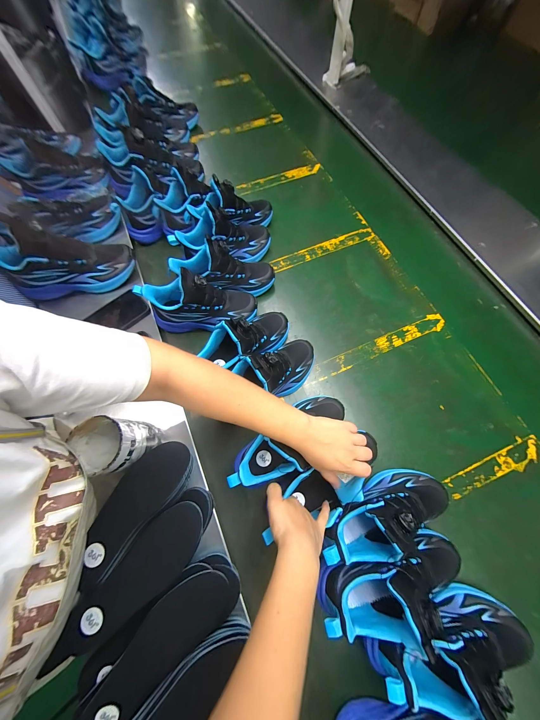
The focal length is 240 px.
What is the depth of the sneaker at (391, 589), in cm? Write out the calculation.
Edges: (320, 571), (459, 571)
Physical span parallel to the image plane ≈ 19.5 cm
Apparent span = 459 - 320 = 139 px
Depth = focal length × physical span / apparent span = 240 × 19.5 / 139 = 33.7 cm
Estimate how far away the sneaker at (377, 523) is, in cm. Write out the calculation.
Edges: (330, 566), (428, 474)
Physical span parallel to the image plane ≈ 20.9 cm
Apparent span = √((428 - 330)² + (566 - 474)²) = 134 px
Depth = focal length × physical span / apparent span = 240 × 20.9 / 134 = 37.4 cm
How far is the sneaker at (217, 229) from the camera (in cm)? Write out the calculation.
Edges: (177, 230), (255, 262)
Physical span parallel to the image plane ≈ 19.3 cm
Apparent span = √((255 - 177)² + (262 - 230)²) = 84 px
Depth = focal length × physical span / apparent span = 240 × 19.3 / 84 = 55.1 cm
